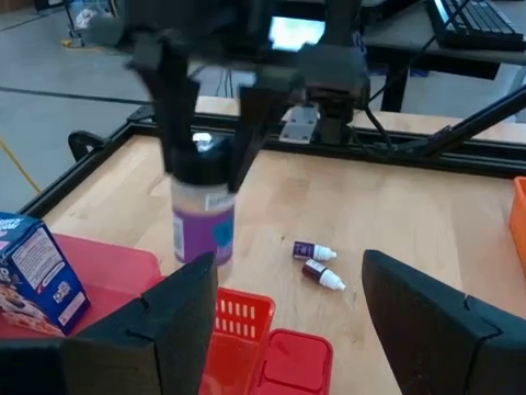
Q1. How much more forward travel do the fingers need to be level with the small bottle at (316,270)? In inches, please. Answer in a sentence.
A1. To be level with the small bottle at (316,270), the gripper must still advance 9.2in.

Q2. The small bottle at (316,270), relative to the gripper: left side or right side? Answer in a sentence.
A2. To bring the tool in line with the small bottle at (316,270), nudge it right.

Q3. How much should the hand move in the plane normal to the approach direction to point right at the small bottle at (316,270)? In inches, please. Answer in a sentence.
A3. In the gripper's frame, pointing the fingers straight at the small bottle at (316,270) calls for a shift of 2.1in right and 5.6in down.

